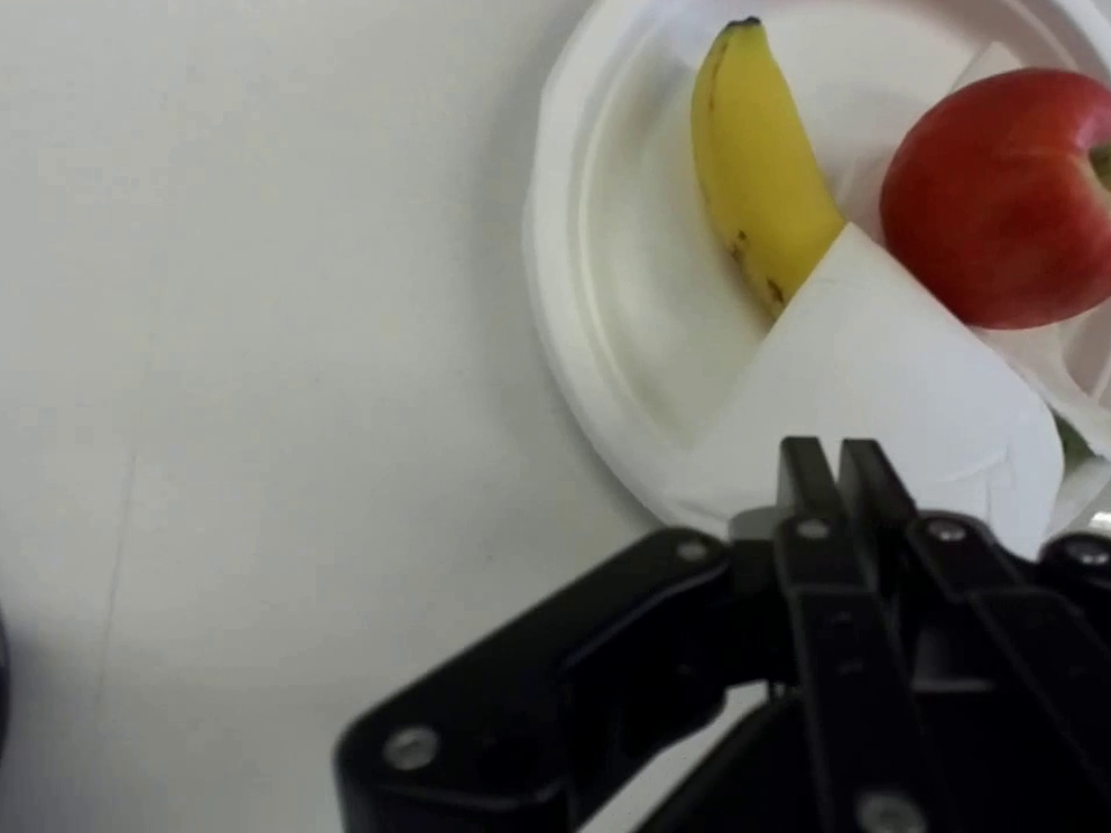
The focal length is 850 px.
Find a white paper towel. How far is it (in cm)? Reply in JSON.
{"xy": [906, 383], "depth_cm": 21.3}
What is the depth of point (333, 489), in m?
0.25
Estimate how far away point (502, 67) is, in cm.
26.1
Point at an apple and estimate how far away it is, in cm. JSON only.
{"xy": [1009, 198], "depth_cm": 22.6}
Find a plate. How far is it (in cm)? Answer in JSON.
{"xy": [649, 289], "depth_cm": 27.1}
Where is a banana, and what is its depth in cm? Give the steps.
Position in the image: (763, 161)
Edge pixels: (702, 192), (811, 147)
Size in the image = √((811 − 702)² + (192 − 147)²) = 118 px
Real size ≈ 3.4 cm
Distance = focal length × real size / size in the image = 850 × 3.4 / 118 = 24.5 cm
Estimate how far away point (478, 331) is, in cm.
26.1
